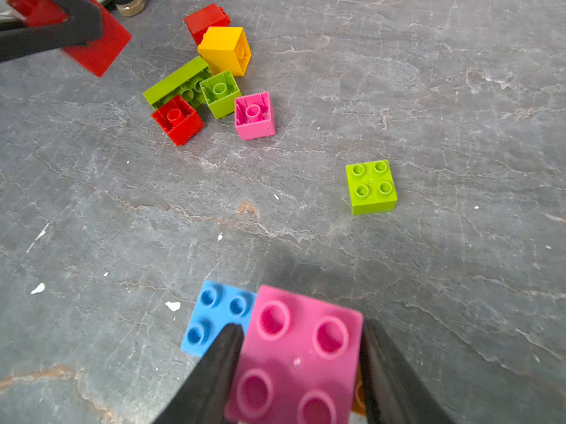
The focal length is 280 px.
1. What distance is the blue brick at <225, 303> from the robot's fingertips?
Something like 38 millimetres.
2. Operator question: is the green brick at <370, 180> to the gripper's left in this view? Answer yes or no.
no
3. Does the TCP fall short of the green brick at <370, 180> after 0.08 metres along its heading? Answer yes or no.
yes
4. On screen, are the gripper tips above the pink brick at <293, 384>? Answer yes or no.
Yes.
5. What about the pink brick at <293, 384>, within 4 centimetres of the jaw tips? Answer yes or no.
yes
